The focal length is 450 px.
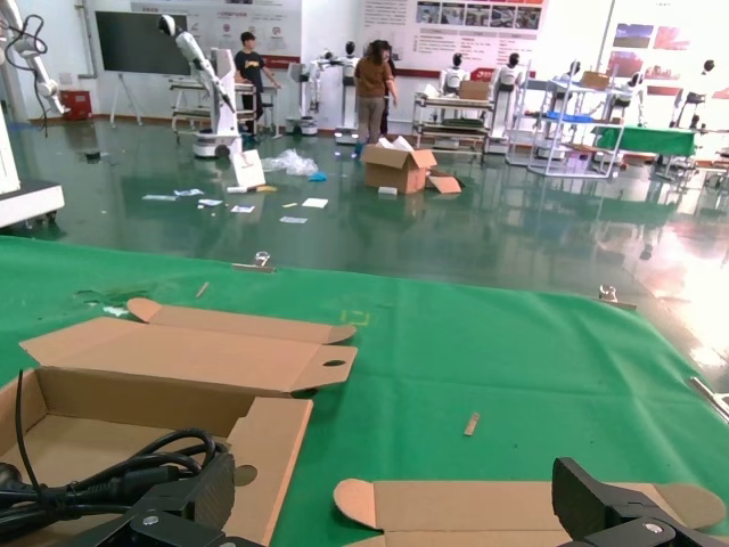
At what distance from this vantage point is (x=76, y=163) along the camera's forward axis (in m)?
3.976

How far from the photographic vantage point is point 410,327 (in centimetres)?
61.0

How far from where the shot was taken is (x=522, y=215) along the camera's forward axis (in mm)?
3415

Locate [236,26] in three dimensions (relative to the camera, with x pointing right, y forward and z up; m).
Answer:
(-1.618, 5.481, 3.094)

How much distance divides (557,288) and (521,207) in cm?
137.0

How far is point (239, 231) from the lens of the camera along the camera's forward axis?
2.843m

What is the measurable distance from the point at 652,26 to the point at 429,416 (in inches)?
227.46

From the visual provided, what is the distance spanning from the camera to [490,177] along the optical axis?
4.341m

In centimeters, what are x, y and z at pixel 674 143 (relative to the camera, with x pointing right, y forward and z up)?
(272.8, 390.9, 118.2)

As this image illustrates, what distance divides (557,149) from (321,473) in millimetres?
4971

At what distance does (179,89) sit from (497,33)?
12.579ft

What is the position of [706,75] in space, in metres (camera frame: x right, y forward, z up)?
(3.532, 4.587, 2.086)

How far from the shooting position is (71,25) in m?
5.326

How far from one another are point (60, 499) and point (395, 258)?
2373 millimetres

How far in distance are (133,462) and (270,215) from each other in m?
2.933

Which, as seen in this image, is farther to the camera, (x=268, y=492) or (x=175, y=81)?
(x=175, y=81)

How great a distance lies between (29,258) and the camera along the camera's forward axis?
0.719m

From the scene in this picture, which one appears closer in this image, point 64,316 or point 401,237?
point 64,316

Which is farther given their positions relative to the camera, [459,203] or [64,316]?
[459,203]

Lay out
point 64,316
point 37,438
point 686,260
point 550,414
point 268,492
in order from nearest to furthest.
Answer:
point 268,492, point 37,438, point 550,414, point 64,316, point 686,260

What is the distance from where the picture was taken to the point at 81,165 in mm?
3915

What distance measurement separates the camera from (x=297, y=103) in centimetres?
564.1

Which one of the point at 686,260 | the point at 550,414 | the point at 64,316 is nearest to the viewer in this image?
the point at 550,414
